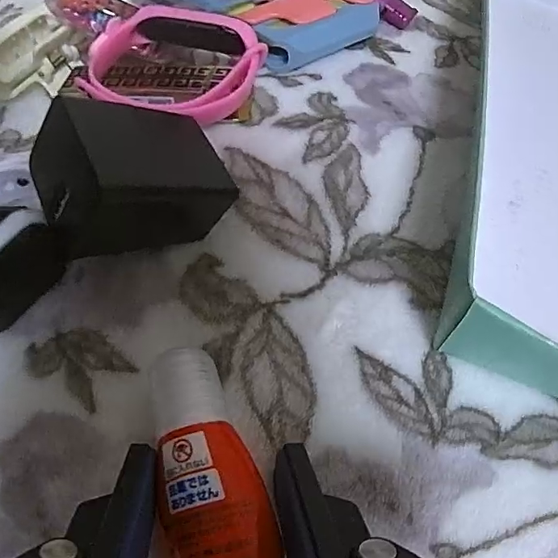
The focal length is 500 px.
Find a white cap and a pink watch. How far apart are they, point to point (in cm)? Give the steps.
White cap: at (182, 377), depth ~ 12.6 cm
Pink watch: at (222, 34), depth ~ 16.0 cm
Difference across the image ~ 12.1 cm
Depth difference = 16.0 - 12.6 = 3.4 cm
Straight-line distance = sqrt(difference across the image**2 + depth difference**2) = sqrt(12.1**2 + 3.4**2) = 12.6 cm
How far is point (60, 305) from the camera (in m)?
0.15
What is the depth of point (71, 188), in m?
0.13
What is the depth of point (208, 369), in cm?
13.0
